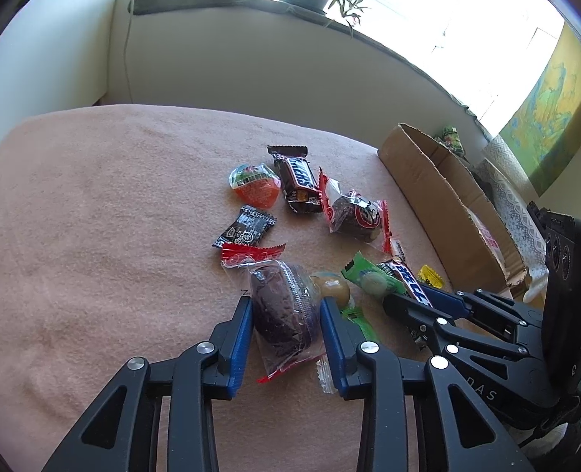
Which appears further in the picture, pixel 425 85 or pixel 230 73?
pixel 425 85

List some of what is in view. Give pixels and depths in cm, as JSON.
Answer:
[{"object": "pink cloth-covered table", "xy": [100, 217], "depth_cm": 12.9}, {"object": "orange jelly cup", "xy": [255, 185], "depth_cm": 18.1}, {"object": "black candy", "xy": [246, 227], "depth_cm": 16.0}, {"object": "bagged chocolate muffin", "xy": [282, 313], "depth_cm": 10.3}]

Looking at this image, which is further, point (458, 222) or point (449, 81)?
point (449, 81)

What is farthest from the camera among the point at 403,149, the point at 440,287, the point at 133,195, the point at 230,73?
the point at 230,73

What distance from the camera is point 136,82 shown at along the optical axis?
1.478ft

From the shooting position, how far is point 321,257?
0.591 feet

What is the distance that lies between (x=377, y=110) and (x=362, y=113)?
0.058 meters

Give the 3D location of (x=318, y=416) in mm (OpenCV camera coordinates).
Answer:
(16, 103, 106)

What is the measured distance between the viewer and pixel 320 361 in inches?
5.01

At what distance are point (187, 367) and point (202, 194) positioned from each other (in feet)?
0.458

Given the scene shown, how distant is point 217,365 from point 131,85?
29.04 inches

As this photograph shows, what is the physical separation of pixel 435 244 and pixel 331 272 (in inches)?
6.07

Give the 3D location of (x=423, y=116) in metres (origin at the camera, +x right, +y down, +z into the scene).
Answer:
(0.505, -0.455, 0.712)

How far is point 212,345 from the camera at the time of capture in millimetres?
77

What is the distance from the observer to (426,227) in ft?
0.821

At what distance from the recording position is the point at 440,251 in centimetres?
23.1

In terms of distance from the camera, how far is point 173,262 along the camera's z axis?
13.5 centimetres

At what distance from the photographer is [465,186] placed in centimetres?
32.4
